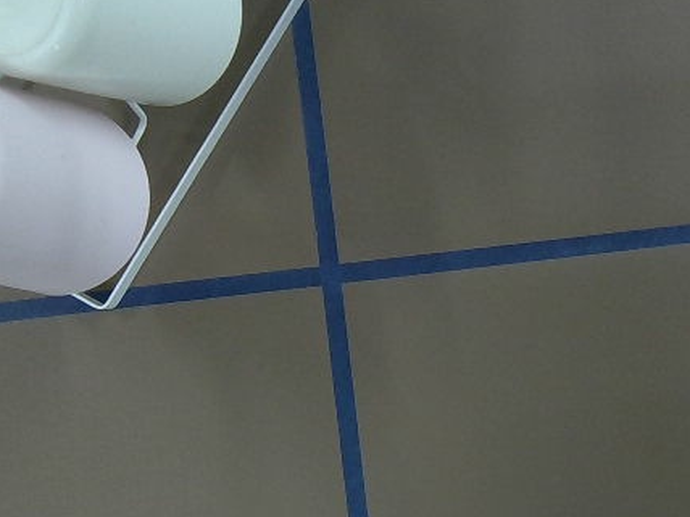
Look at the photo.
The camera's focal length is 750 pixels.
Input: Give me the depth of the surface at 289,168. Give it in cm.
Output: 38.7 centimeters.
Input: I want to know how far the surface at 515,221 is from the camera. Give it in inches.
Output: 15.0 inches.
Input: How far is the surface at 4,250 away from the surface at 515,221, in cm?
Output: 24.0 centimeters.
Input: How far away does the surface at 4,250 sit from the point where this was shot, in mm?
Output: 242 millimeters.
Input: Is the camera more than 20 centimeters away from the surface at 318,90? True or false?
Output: True.
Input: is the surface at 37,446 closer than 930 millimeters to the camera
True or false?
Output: True.
